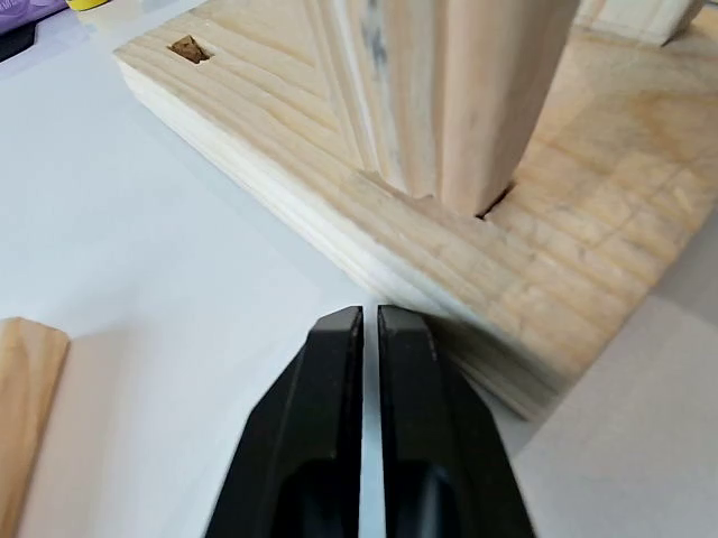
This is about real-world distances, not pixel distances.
How much is the distance from the spot at [174, 48] to the spot at [427, 141]? No need to be exact.
about 6 in
Range to the spot at [522, 302]? No need to be exact.
about 3 in
Given the spot at [649, 184] and the spot at [269, 210], return the one closer to the camera.
the spot at [649, 184]
Which has more distance from the camera: the spot at [174, 48] or the spot at [427, 141]?
the spot at [174, 48]
Is the spot at [147, 131] in front of the spot at [649, 195], as seen from the camera?
no
